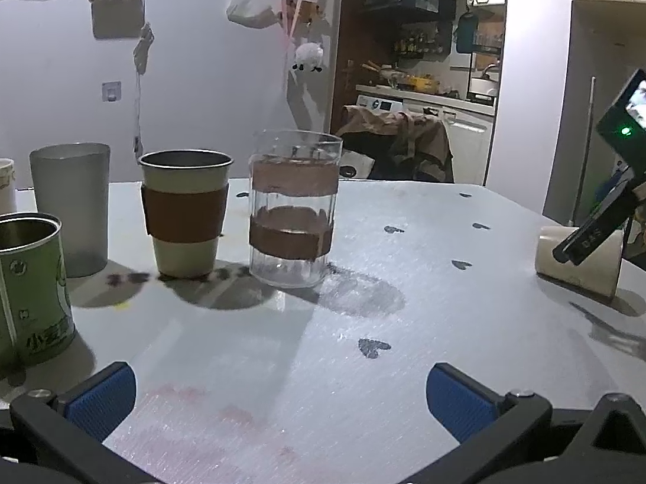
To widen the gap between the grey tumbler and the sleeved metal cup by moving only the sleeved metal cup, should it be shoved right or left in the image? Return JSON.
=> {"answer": "right"}
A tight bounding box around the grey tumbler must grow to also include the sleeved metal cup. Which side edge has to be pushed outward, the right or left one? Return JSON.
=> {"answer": "right"}
